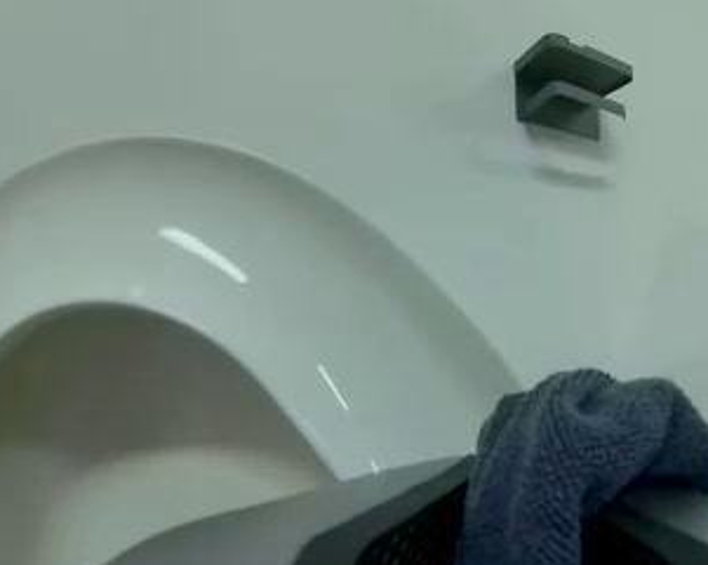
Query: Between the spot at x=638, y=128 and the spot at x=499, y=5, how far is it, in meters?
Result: 0.338 m
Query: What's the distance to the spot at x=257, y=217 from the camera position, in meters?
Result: 0.136 m
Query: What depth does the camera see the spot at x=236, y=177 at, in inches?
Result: 5.3 in
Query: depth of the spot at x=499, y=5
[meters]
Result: 0.453 m
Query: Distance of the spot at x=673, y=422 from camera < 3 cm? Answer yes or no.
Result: no
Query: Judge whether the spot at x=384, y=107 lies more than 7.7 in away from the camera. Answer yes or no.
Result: yes
